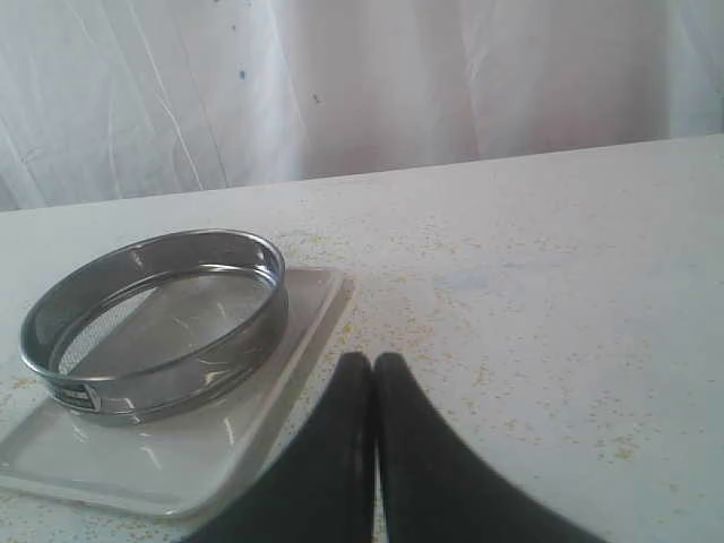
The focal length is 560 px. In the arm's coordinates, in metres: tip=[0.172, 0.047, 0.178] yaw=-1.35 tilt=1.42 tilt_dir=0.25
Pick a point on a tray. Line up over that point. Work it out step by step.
Tray: pixel (171, 458)
Going straight down, the gripper lands: below the picture
Offset right in the picture ≈ -0.155 m
Offset up in the picture ≈ 0.161 m
Picture right, in the arm's axes = (cos(yaw), sin(yaw)) = (cos(-1.35), sin(-1.35)) = (0.219, -0.976)
Picture up, in the arm's axes = (-sin(yaw), cos(yaw)) = (0.976, 0.219)
Move = offset right * picture right + offset up * picture up = -0.155 * (0.219, -0.976) + 0.161 * (0.976, 0.219) = (0.123, 0.187) m
Target = tip + move = (0.172, 0.047) + (0.123, 0.187) = (0.295, 0.234) m
Distance to move = sqrt(0.123^2 + 0.187^2) = 0.224 m
Lined up before the move (within 0.02 m)? 0.224 >= 0.02, so no
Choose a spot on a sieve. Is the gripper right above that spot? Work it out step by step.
Sieve: pixel (154, 320)
Going straight down, the gripper lands: below the picture
Offset right in the picture ≈ -0.218 m
Offset up in the picture ≈ 0.321 m
Picture right, in the arm's axes = (cos(yaw), sin(yaw)) = (cos(-1.35), sin(-1.35)) = (0.219, -0.976)
Picture up, in the arm's axes = (-sin(yaw), cos(yaw)) = (0.976, 0.219)
Move = offset right * picture right + offset up * picture up = -0.218 * (0.219, -0.976) + 0.321 * (0.976, 0.219) = (0.266, 0.283) m
Target = tip + move = (0.172, 0.047) + (0.266, 0.283) = (0.438, 0.330) m
Distance to move = sqrt(0.266^2 + 0.283^2) = 0.388 m
Lined up (within 0.02 m)? 0.388 >= 0.02, so no
